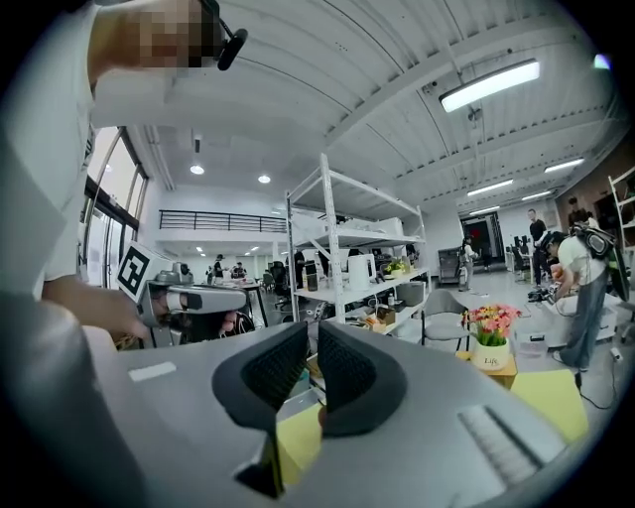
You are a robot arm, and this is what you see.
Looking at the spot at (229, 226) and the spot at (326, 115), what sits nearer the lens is the spot at (326, 115).
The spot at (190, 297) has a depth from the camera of 15 cm.
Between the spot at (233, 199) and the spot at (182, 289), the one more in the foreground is the spot at (182, 289).
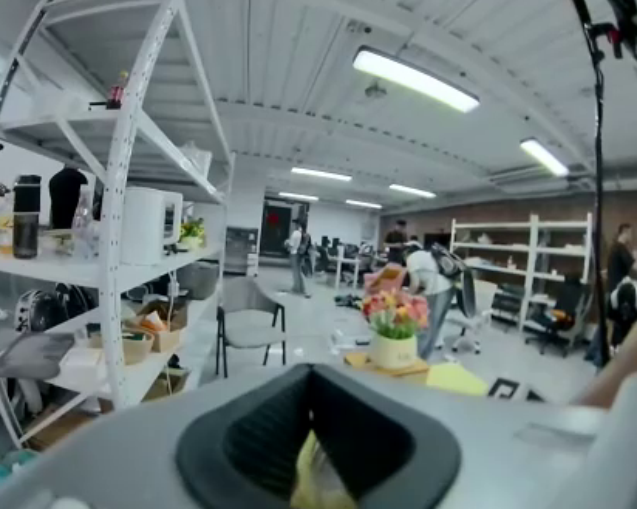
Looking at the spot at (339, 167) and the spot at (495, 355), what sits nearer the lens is the spot at (495, 355).
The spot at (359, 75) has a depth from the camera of 206 cm.
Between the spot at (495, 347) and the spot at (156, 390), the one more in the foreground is the spot at (156, 390).
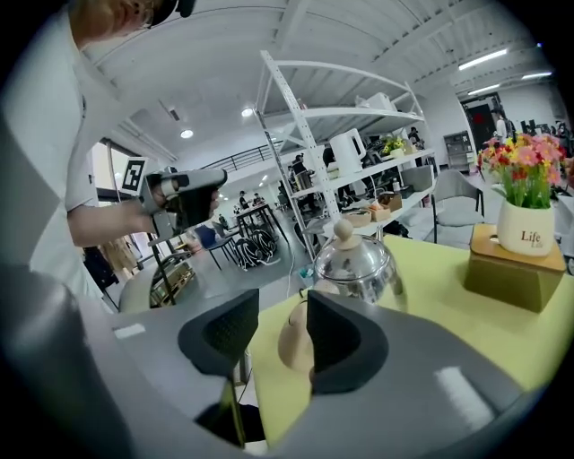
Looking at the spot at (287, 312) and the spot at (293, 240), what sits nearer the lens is the spot at (287, 312).
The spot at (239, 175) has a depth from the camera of 638 cm.
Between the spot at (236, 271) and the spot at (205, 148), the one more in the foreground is the spot at (236, 271).
